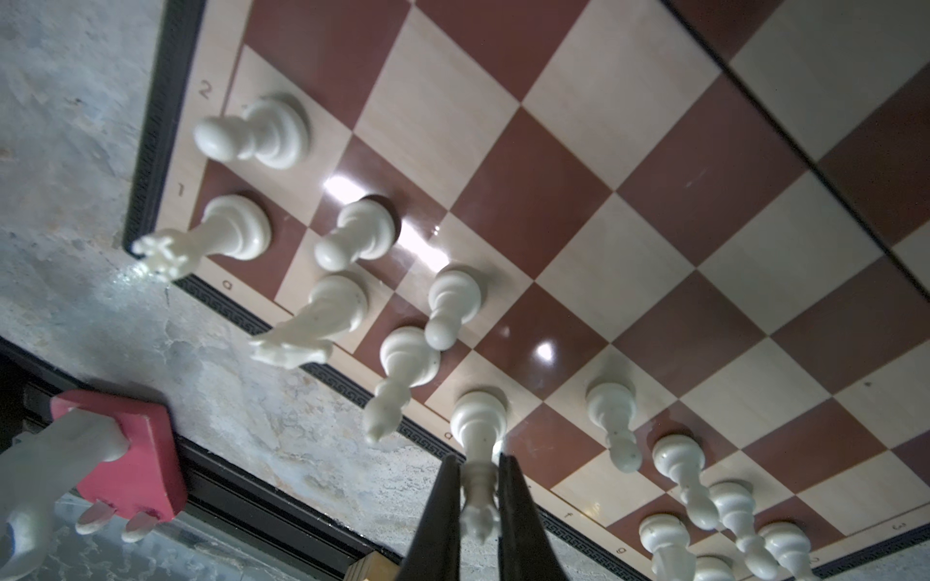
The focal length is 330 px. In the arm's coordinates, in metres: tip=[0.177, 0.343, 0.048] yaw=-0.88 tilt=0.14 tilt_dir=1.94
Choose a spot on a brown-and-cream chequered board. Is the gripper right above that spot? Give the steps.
Brown-and-cream chequered board: at (579, 150)
Going straight down, the gripper lands at: (474, 473)
Gap right in the picture ≈ 0.024 m
Gap up in the picture ≈ 0.080 m
Picture right, in the arm's axes = (cos(yaw), sin(yaw)) = (cos(-0.88), sin(-0.88)) = (0.637, -0.771)
Picture up, in the arm's axes = (-sin(yaw), cos(yaw)) = (0.771, 0.637)
Move = gap right * picture right + gap up * picture up = 0.024 * (0.637, -0.771) + 0.080 * (0.771, 0.637) = (0.077, 0.032) m
Target = tip + move = (0.177, 0.343) + (0.077, 0.032) = (0.254, 0.375) m
Length of the move = sqrt(0.077^2 + 0.032^2) = 0.083 m
Lined up (within 0.02 m)? 0.083 >= 0.02, so no
